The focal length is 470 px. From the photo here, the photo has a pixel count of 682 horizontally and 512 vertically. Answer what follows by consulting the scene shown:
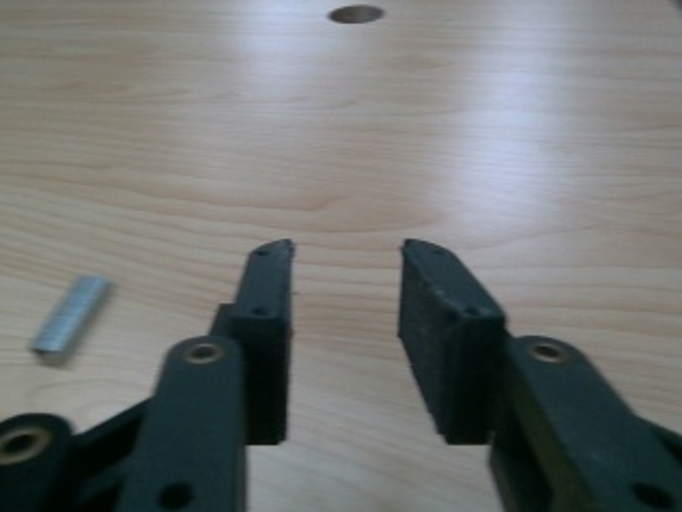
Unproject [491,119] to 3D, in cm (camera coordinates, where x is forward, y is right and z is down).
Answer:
(27.4, 8.6, -7.9)

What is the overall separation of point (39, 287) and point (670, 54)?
399mm

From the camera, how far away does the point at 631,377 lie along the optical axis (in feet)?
0.514

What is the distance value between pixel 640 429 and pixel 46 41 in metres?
0.512

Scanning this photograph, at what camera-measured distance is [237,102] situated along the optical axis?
304mm

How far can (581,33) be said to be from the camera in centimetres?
35.5

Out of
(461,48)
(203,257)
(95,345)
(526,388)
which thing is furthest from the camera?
(461,48)

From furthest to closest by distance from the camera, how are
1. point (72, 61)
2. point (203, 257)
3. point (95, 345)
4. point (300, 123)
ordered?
point (72, 61)
point (300, 123)
point (203, 257)
point (95, 345)

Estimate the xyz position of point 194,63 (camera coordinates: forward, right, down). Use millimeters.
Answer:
(353, -113, -149)

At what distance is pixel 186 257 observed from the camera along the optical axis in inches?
7.96

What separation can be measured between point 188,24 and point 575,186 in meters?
0.362

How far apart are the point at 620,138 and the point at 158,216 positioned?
242 mm

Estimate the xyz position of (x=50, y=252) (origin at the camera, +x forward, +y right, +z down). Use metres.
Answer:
(0.207, -0.134, -0.001)

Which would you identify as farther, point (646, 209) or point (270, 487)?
point (646, 209)

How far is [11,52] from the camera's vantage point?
1.285ft

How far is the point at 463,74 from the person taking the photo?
1.041 ft

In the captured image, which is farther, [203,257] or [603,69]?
[603,69]

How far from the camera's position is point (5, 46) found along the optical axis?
0.404m

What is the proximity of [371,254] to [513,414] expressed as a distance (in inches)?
5.21

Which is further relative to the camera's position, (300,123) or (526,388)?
(300,123)

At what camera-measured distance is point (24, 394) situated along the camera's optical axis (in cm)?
15.6

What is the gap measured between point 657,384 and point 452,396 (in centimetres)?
11.5

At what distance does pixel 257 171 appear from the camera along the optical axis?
9.71 inches
